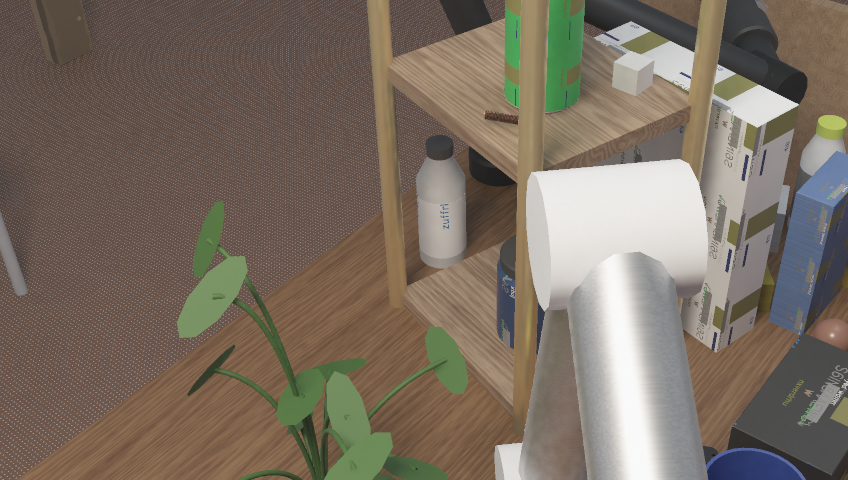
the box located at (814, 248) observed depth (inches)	43.0
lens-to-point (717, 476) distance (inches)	36.8
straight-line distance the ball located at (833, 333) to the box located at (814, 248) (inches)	3.6
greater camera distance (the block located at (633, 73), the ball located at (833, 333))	ball
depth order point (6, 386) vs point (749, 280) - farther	point (6, 386)
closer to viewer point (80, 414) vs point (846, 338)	point (846, 338)
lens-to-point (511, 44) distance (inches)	36.5
